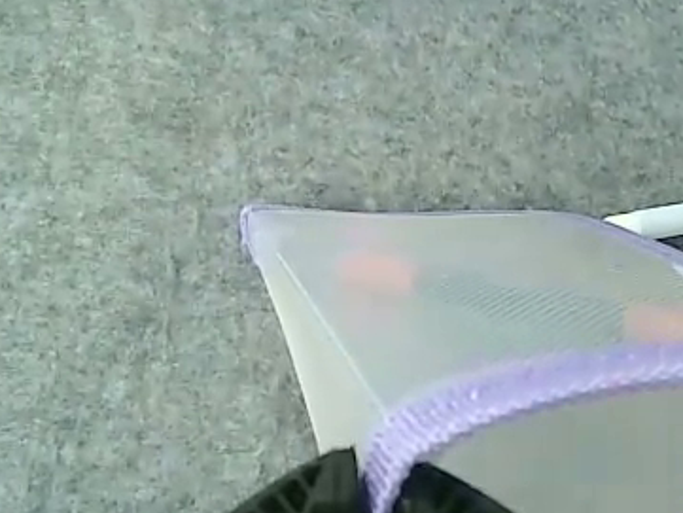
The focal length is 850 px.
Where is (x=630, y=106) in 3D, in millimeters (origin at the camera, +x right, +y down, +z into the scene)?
(118, -61, 346)

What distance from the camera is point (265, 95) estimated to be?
1.099 ft

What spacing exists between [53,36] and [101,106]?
32 mm

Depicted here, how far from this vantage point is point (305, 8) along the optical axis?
34.6 centimetres

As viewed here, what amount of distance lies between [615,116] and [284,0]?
0.139 meters

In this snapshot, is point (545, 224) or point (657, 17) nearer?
point (545, 224)

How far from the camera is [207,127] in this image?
12.98 inches

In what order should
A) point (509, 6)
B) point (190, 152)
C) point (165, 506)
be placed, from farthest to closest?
point (509, 6), point (190, 152), point (165, 506)

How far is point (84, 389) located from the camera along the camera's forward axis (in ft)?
0.987

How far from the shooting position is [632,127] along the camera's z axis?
0.343 m

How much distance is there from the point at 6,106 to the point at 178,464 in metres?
0.143

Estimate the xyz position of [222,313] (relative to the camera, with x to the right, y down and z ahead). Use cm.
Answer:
(-4.3, 2.1, 31.1)

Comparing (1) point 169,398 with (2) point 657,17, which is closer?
(1) point 169,398

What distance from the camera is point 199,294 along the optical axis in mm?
313

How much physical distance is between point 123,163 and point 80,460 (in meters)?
0.107

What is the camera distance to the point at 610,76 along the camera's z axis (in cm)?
34.9

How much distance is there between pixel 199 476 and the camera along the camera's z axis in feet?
0.970
